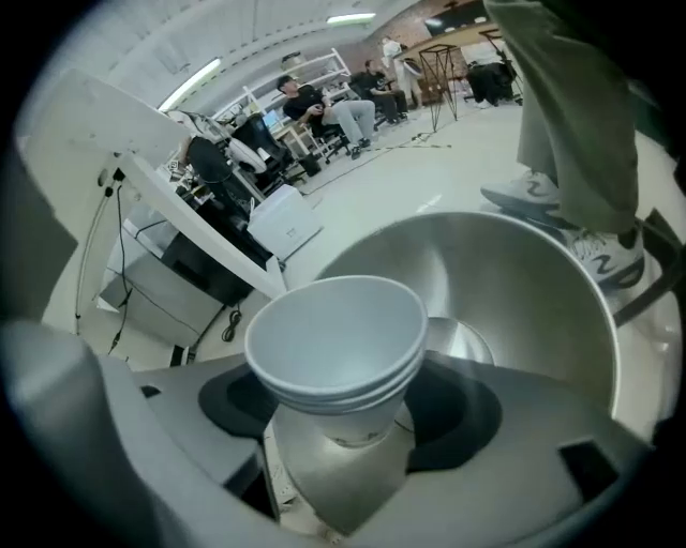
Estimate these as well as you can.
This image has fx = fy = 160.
Camera-to-spot at (420, 207) range (centimeters)? Number only. Answer: 58.6
Find the distance between the spot at (346, 186) and the camera. Measure in centimeters. Number only. Answer: 108.7
Measure the spot at (343, 139) to the spot at (346, 186), straight line. Measure in centimeters. Number only. Answer: 138.6
How far back from the lens is the spot at (407, 133) (centimeters)? Number only. Answer: 137.3
What's the depth to the spot at (480, 197) (centimeters)? Number only. Answer: 45.8
